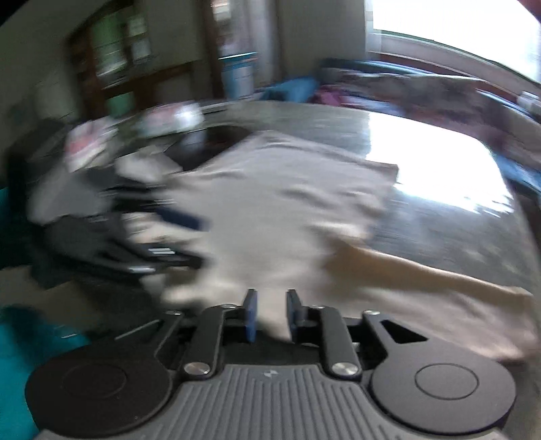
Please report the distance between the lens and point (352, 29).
141.3 cm
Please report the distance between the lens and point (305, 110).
59.8 cm
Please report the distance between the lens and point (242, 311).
9.6 cm
